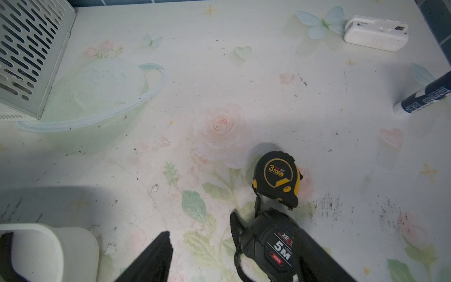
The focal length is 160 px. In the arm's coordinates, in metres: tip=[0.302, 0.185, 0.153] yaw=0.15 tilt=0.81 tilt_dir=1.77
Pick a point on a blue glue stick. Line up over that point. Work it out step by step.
Blue glue stick: at (409, 105)
Where the gripper would land: (233, 220)
Offset right in the image ~ 0.284 m
Offset up in the image ~ 0.164 m
Image right, in the arm's axes = (cos(yaw), sin(yaw)) = (cos(0.15), sin(0.15)) = (0.989, 0.149)
Image up, in the arm's axes = (-sin(yaw), cos(yaw)) = (-0.149, 0.989)
Move = offset right * image right + offset up * image up = 0.284 * (0.989, 0.149) + 0.164 * (-0.149, 0.989) = (0.256, 0.205) m
Goal = tip + move = (0.302, 0.185) + (0.256, 0.205) = (0.558, 0.390) m
Distance to move = sqrt(0.256**2 + 0.205**2) = 0.328 m
Lined up before moving (within 0.02 m)? 0.328 >= 0.02, so no
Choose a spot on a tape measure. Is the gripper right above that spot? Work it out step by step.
Tape measure: at (277, 176)
Where the gripper would land: (233, 220)
Offset right in the image ~ 0.061 m
Offset up in the image ~ 0.054 m
Image right, in the arm's axes = (cos(yaw), sin(yaw)) = (cos(0.15), sin(0.15)) = (0.989, 0.149)
Image up, in the arm's axes = (-sin(yaw), cos(yaw)) = (-0.149, 0.989)
Move = offset right * image right + offset up * image up = 0.061 * (0.989, 0.149) + 0.054 * (-0.149, 0.989) = (0.052, 0.062) m
Goal = tip + move = (0.302, 0.185) + (0.052, 0.062) = (0.354, 0.247) m
Distance to move = sqrt(0.052**2 + 0.062**2) = 0.081 m
Lined up (within 0.02 m)? 0.081 >= 0.02, so no
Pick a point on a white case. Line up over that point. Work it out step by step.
White case: at (373, 32)
Where the gripper would land: (233, 220)
Offset right in the image ~ 0.265 m
Offset up in the image ~ 0.309 m
Image right, in the arm's axes = (cos(yaw), sin(yaw)) = (cos(0.15), sin(0.15)) = (0.989, 0.149)
Image up, in the arm's axes = (-sin(yaw), cos(yaw)) = (-0.149, 0.989)
Move = offset right * image right + offset up * image up = 0.265 * (0.989, 0.149) + 0.309 * (-0.149, 0.989) = (0.216, 0.345) m
Goal = tip + move = (0.302, 0.185) + (0.216, 0.345) = (0.518, 0.530) m
Distance to move = sqrt(0.216**2 + 0.345**2) = 0.407 m
Lined up before moving (within 0.02 m)? 0.407 >= 0.02, so no
